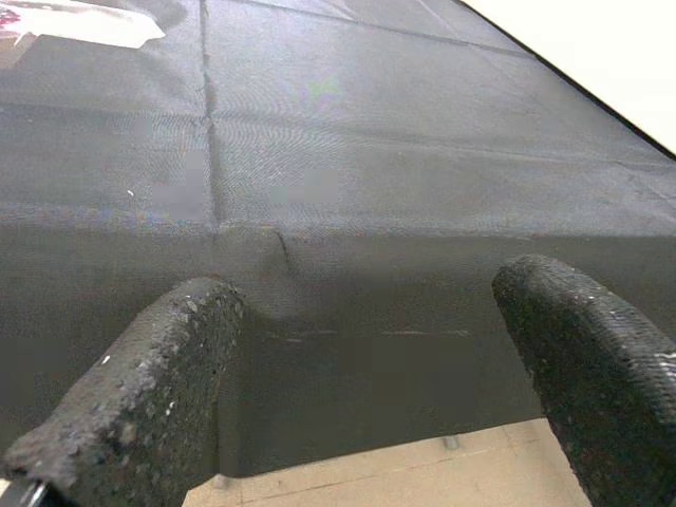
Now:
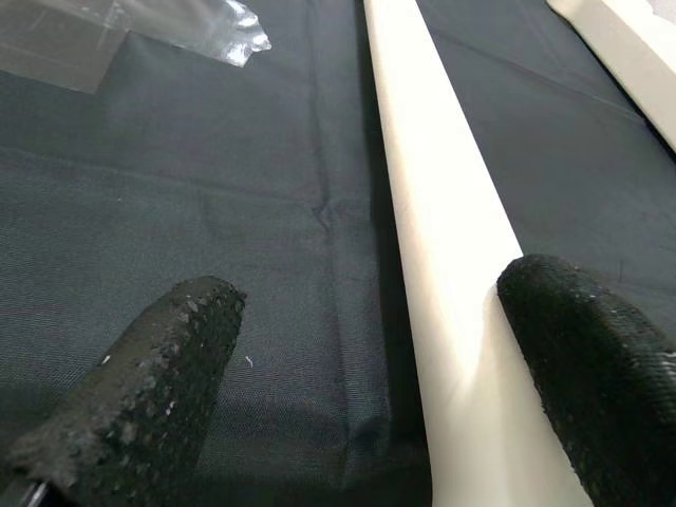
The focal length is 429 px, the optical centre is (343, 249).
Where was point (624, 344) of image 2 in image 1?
on the gripper
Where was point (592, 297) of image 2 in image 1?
on the gripper
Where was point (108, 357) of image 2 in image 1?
on the gripper
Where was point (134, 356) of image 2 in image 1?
on the gripper
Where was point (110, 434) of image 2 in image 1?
on the gripper
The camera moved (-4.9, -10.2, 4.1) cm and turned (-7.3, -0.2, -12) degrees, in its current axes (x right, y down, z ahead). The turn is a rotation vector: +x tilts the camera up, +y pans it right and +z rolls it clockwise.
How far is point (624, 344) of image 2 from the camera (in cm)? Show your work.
Same point in image 1: it moves with the camera, so can't triangulate
Depth ≈ 6.4 cm
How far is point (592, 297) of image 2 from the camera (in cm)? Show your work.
Same point in image 1: it moves with the camera, so can't triangulate
Depth ≈ 7.5 cm
